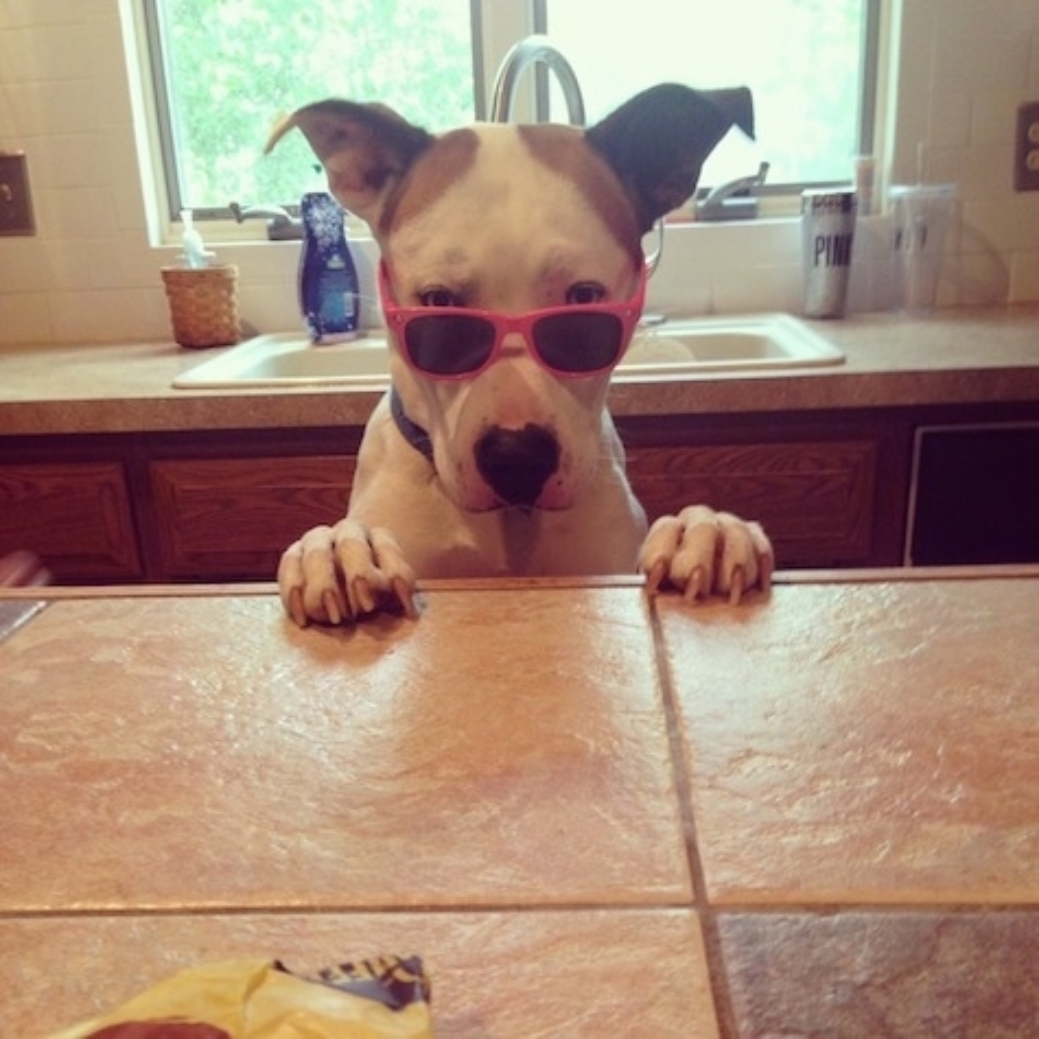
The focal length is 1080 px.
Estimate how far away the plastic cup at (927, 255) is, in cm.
227.7
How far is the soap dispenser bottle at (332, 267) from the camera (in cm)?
220.7
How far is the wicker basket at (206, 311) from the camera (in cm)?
220.7
